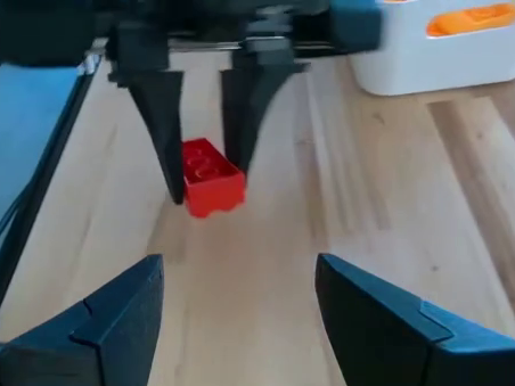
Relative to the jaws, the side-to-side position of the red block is 0.8 centimeters left.
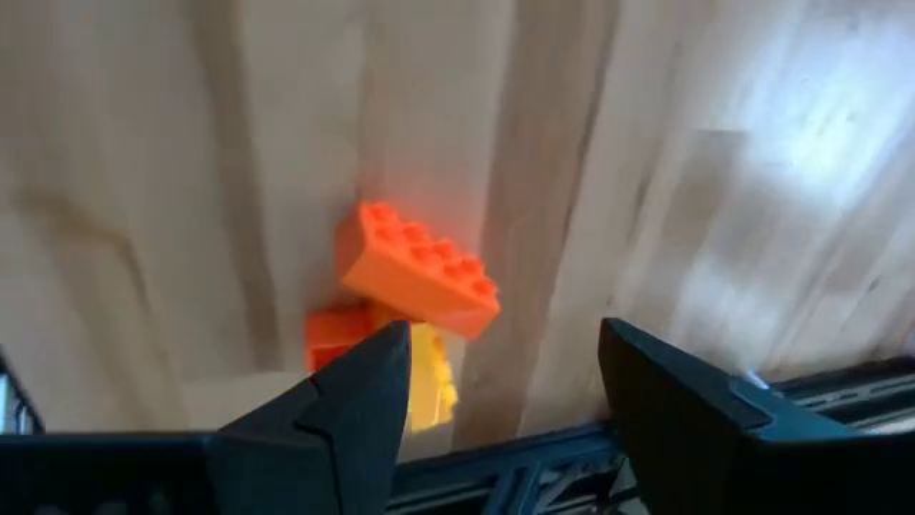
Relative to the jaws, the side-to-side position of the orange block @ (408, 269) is 3.1 centimeters left.
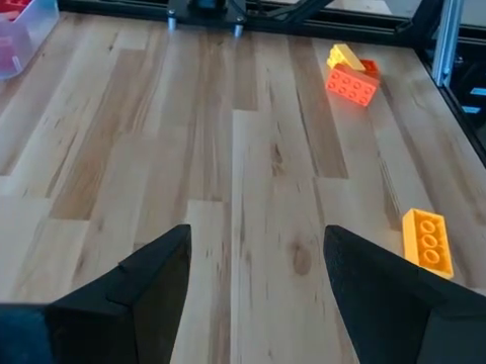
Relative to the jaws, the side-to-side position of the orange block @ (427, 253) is 16.8 centimeters right.
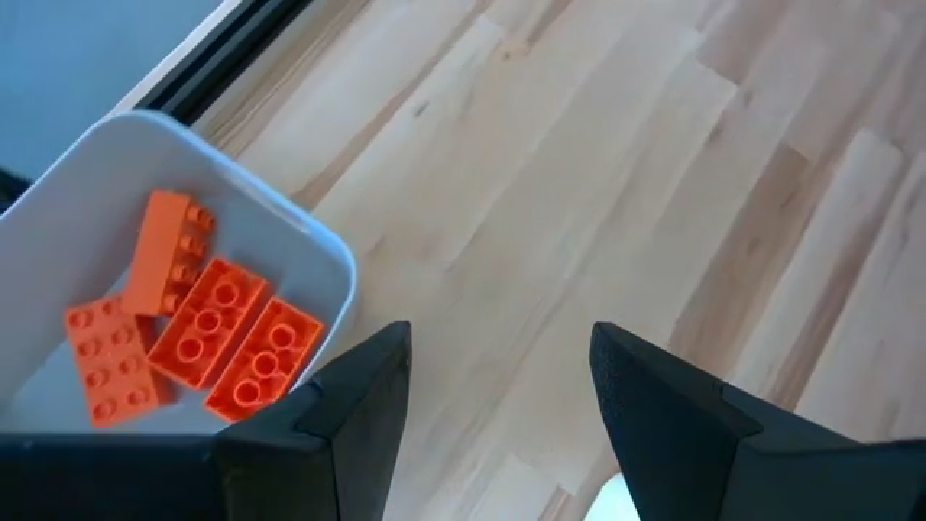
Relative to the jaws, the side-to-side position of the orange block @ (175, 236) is 16.5 centimeters left.
